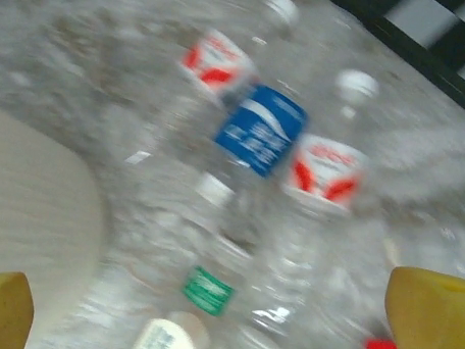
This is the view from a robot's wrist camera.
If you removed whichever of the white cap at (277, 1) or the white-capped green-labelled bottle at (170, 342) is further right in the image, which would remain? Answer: the white-capped green-labelled bottle
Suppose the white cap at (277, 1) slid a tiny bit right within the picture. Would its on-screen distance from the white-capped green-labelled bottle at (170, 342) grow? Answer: yes
